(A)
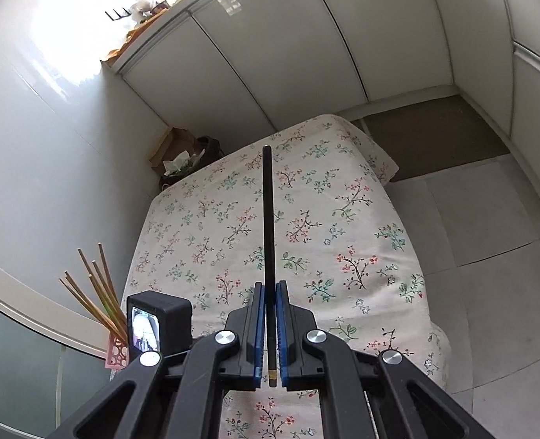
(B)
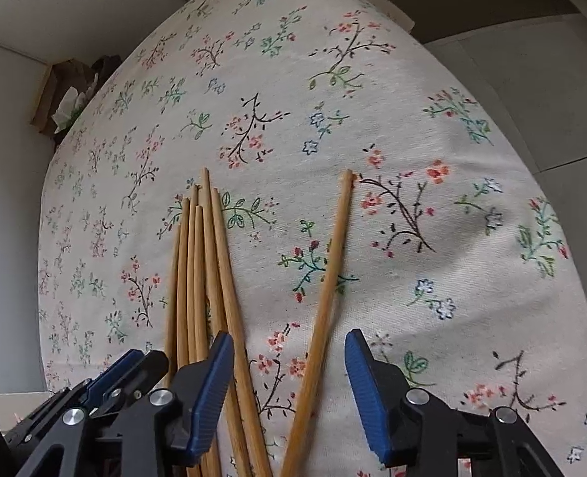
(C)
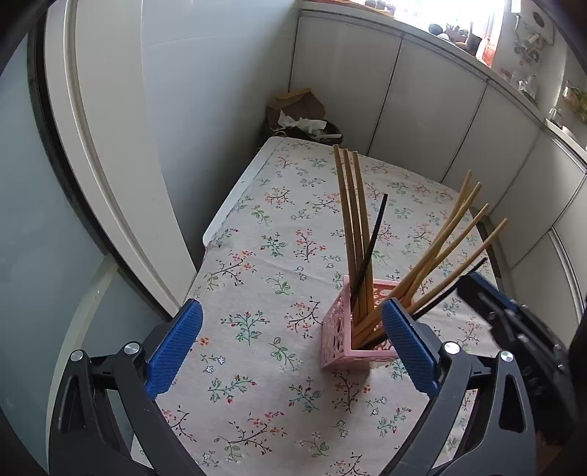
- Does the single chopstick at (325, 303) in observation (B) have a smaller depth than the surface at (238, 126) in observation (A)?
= Yes.
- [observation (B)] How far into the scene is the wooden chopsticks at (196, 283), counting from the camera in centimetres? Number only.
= 18.9
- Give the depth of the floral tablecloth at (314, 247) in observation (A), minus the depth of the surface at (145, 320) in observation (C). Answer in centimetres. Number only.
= 10.9
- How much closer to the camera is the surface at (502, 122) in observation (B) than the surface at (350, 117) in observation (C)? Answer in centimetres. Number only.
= 45.5
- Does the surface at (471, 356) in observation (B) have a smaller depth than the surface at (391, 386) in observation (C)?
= Yes.
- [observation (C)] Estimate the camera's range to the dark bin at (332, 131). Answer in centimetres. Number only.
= 70.4
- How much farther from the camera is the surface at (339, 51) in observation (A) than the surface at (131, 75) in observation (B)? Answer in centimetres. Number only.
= 36.2
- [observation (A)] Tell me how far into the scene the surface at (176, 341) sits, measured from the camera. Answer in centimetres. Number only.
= 16.8
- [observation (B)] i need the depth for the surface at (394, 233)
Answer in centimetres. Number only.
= 13.7
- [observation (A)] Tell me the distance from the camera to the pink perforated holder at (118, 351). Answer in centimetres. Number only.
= 29.1
